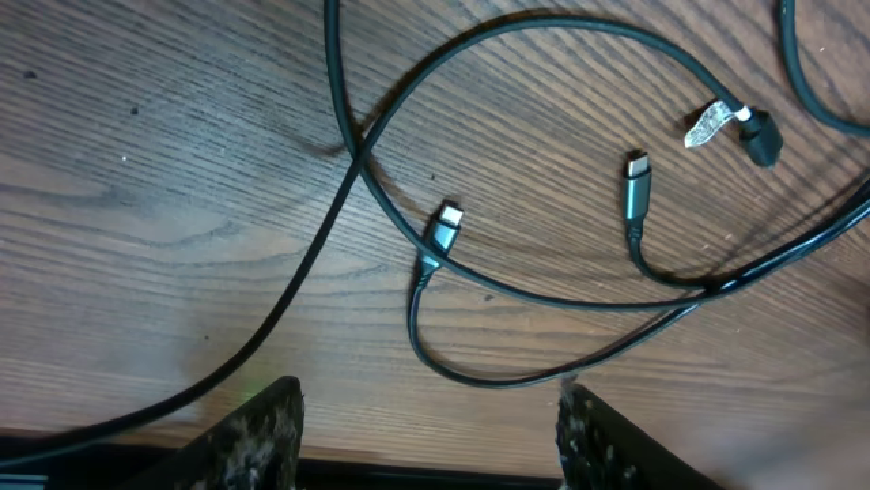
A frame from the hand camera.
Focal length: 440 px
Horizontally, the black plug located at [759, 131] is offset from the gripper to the right.
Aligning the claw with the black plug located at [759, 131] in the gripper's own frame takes 119 mm to the right and 40 mm up.
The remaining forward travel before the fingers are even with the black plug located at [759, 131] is 92 mm.
